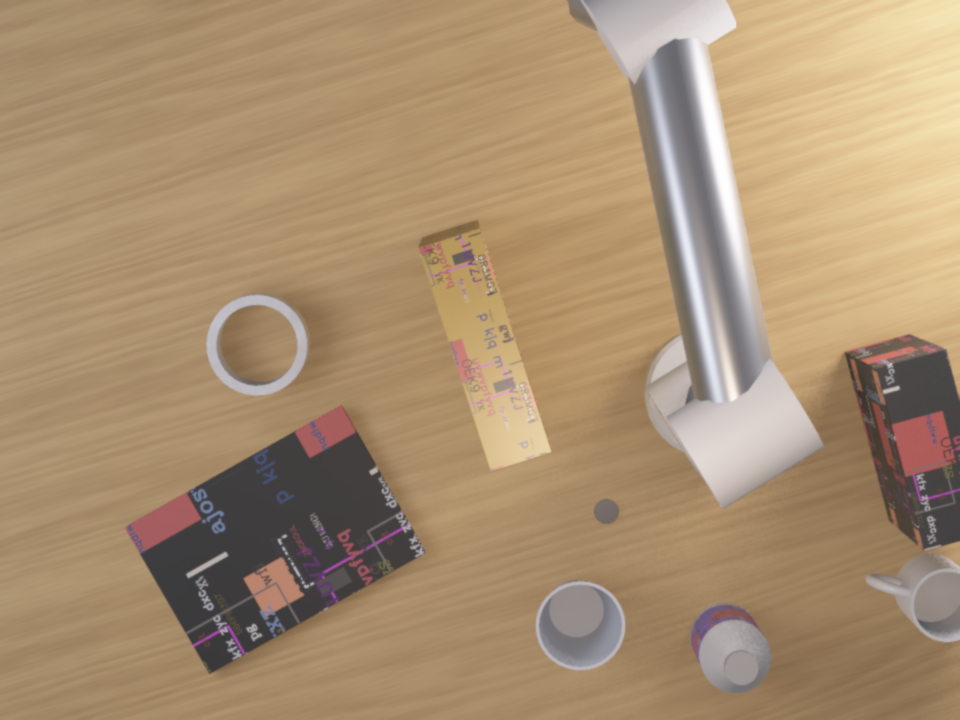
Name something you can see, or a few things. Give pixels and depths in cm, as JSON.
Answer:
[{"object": "book", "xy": [275, 539], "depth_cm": 273.4}]

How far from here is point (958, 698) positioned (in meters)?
2.77

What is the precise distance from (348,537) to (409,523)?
61 millimetres

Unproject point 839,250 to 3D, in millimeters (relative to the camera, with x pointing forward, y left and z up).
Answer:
(2738, -341, 104)

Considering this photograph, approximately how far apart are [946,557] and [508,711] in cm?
44.4

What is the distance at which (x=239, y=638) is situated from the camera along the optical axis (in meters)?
2.74

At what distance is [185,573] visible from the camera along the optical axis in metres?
2.74

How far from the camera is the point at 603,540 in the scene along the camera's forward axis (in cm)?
275.6

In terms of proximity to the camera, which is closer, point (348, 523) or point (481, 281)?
point (481, 281)

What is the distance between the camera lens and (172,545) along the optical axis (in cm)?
273.4

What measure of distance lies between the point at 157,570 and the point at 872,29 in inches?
33.40

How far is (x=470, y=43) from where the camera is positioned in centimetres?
272.1

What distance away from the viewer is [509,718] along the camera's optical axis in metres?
2.77

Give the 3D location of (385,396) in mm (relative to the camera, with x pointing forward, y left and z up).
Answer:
(2745, 90, -35)

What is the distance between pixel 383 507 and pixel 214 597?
18.2 cm

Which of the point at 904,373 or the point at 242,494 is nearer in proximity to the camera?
the point at 904,373

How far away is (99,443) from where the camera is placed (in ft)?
9.01
